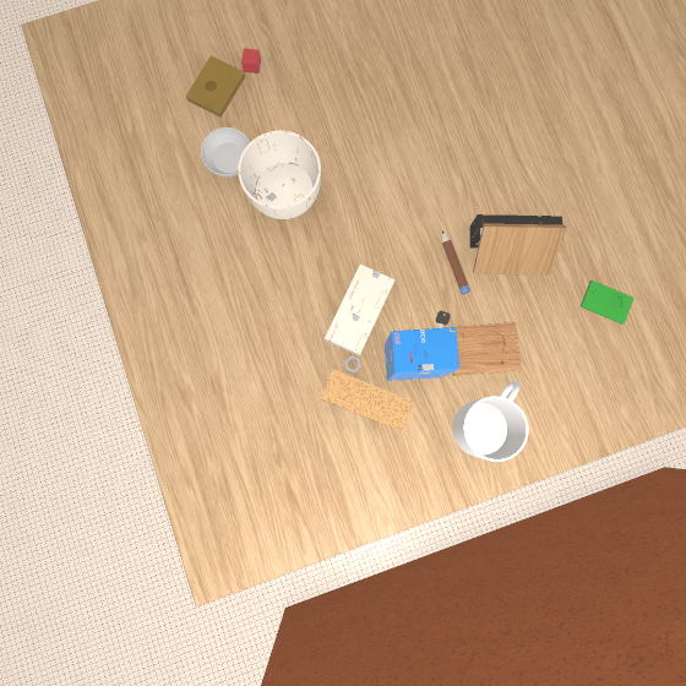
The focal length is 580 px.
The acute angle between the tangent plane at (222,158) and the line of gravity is 90 degrees.
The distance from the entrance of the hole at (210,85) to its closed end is 11 mm.
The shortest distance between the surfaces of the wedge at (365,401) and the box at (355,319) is 37 mm.
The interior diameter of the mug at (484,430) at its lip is 88 mm.
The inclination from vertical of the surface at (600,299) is 89 degrees.
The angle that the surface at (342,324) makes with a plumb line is 90 degrees.
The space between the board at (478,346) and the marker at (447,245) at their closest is 54 mm.
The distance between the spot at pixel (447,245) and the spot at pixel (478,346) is 175 mm.
